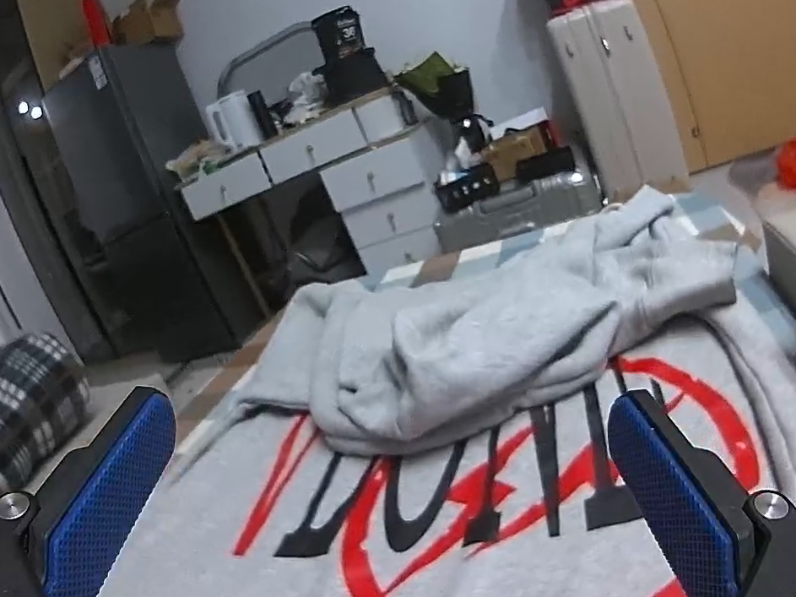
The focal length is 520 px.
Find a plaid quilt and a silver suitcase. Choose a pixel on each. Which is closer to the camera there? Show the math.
Plaid quilt: at (29, 407), depth ≈ 43.3 cm
Silver suitcase: at (549, 201), depth ≈ 131.3 cm
Comparison: 43.3 < 131.3
Answer: plaid quilt
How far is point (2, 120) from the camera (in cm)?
199.4
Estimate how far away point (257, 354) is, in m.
0.677
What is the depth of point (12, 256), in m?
2.200
